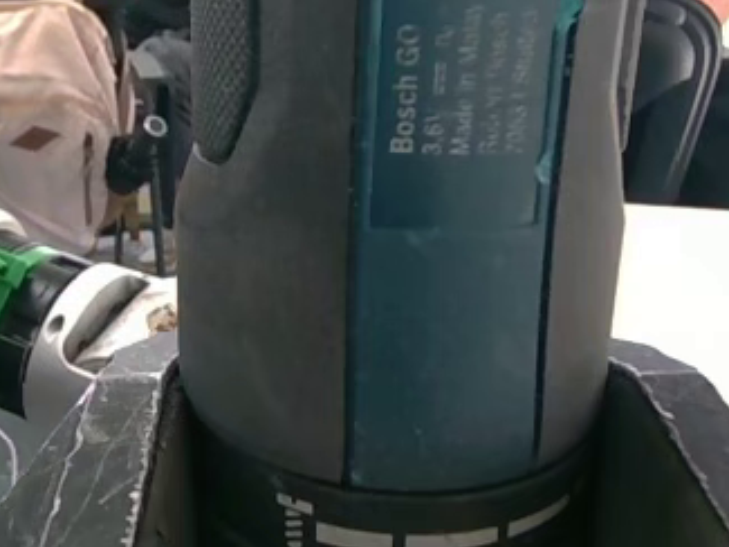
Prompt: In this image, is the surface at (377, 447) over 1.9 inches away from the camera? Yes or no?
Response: yes

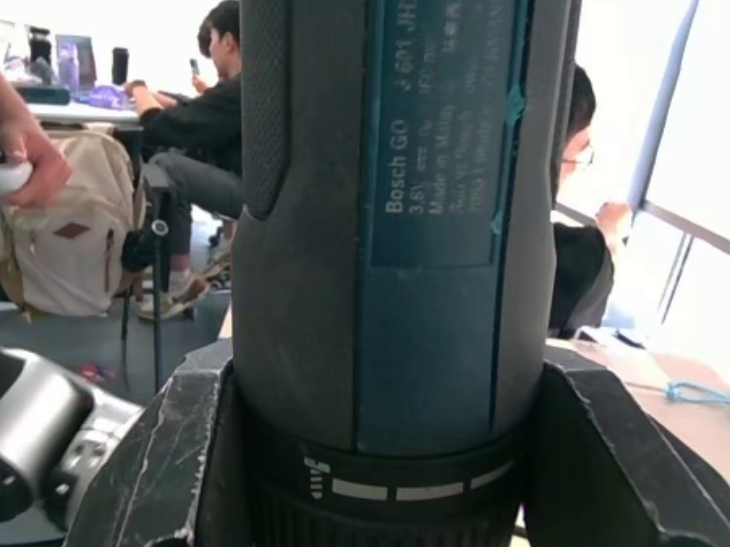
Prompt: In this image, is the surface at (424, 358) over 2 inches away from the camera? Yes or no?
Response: yes

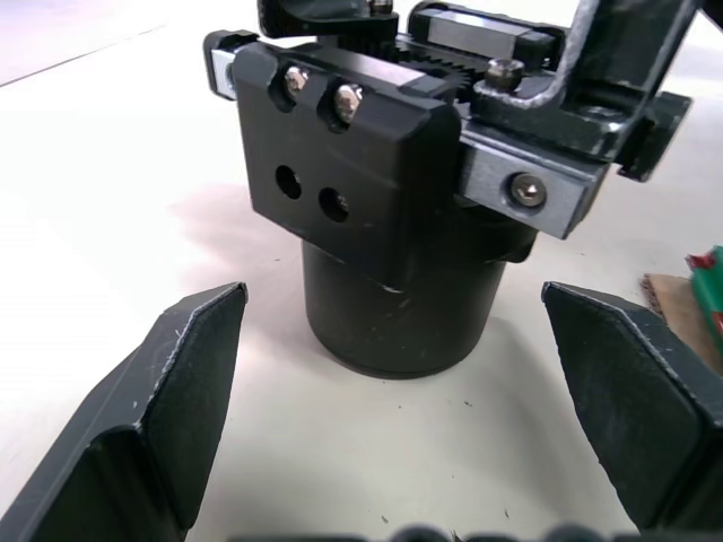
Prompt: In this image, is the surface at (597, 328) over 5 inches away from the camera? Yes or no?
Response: no

